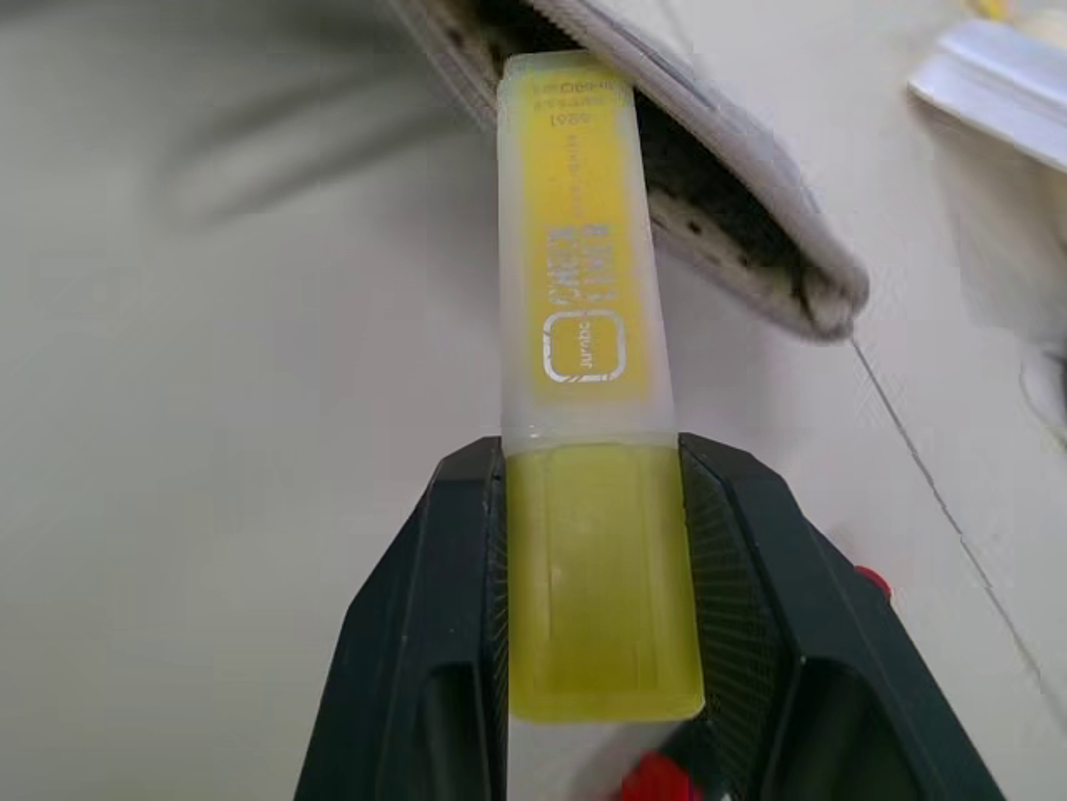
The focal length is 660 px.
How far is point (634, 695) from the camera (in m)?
0.08
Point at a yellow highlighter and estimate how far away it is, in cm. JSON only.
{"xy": [602, 618], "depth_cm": 8.1}
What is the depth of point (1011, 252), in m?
0.34
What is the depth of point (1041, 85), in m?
0.29
